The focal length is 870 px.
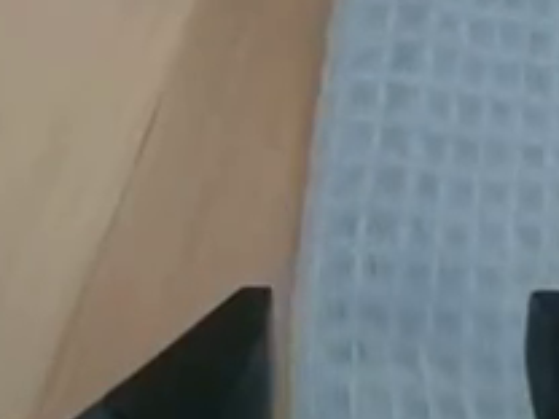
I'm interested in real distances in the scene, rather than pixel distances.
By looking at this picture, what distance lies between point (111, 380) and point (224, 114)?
0.179 ft

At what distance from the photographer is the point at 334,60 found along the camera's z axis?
0.528 ft

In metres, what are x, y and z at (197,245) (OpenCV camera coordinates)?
(-0.015, 0.007, 0.163)

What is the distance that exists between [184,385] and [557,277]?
96 mm

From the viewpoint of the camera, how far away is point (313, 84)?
17.2 centimetres

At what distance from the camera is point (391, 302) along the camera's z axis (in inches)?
5.91

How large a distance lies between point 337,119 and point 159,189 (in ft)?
0.120

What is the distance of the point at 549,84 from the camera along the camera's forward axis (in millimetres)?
164

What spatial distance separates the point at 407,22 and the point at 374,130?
0.022 meters

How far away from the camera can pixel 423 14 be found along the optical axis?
0.529ft

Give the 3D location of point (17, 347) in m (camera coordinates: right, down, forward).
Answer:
(-0.047, 0.025, 0.157)

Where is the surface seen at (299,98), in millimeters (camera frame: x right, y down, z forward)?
(4, -22, 172)

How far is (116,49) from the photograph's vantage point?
0.173 meters

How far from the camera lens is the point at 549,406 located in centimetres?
9.7

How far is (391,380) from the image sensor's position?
0.147m

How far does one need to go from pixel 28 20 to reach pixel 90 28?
12 millimetres

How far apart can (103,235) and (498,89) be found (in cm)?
7.9

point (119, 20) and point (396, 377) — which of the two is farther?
point (119, 20)

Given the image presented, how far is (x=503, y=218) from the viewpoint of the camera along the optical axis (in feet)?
0.513
